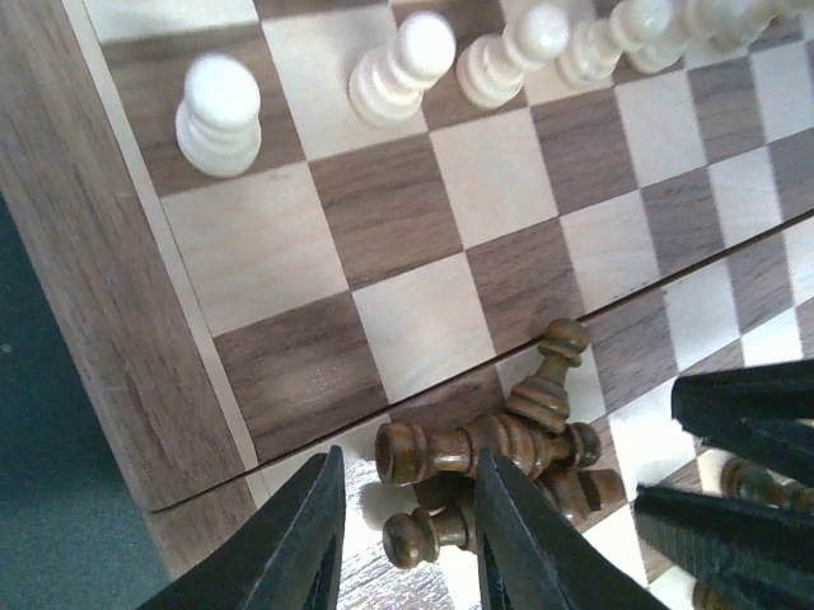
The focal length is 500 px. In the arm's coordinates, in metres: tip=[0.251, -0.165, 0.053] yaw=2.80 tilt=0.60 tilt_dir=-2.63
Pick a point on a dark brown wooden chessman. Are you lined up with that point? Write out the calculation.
Dark brown wooden chessman: pixel (538, 399)
Where the gripper would land if it went straight down: (394, 466)
Error right in the image ~ 0.036 m
Error up in the image ~ 0.012 m
Image right, in the arm's axes = (cos(yaw), sin(yaw)) = (cos(2.80), sin(2.80)) = (-0.942, 0.335)
Image up, in the arm's axes = (-sin(yaw), cos(yaw)) = (-0.335, -0.942)
Move = error right * image right + error up * image up = 0.036 * (-0.942, 0.335) + 0.012 * (-0.335, -0.942) = (-0.038, 0.001) m
Target = tip + move = (0.251, -0.165) + (-0.038, 0.001) = (0.213, -0.164) m
Distance to move = sqrt((-0.038)**2 + 0.001**2) = 0.038 m
Lined up (within 0.02 m)? 0.038 >= 0.02, so no
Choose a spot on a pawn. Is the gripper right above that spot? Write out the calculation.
Pawn: pixel (219, 111)
Where the gripper would land if it went straight down: (394, 466)
Error right in the image ~ -0.035 m
Error up in the image ~ 0.064 m
Image right, in the arm's axes = (cos(yaw), sin(yaw)) = (cos(2.80), sin(2.80)) = (-0.942, 0.335)
Image up, in the arm's axes = (-sin(yaw), cos(yaw)) = (-0.335, -0.942)
Move = error right * image right + error up * image up = -0.035 * (-0.942, 0.335) + 0.064 * (-0.335, -0.942) = (0.012, -0.072) m
Target = tip + move = (0.251, -0.165) + (0.012, -0.072) = (0.263, -0.237) m
Distance to move = sqrt(0.012**2 + (-0.072)**2) = 0.073 m
Lined up (within 0.02 m)? 0.073 >= 0.02, so no
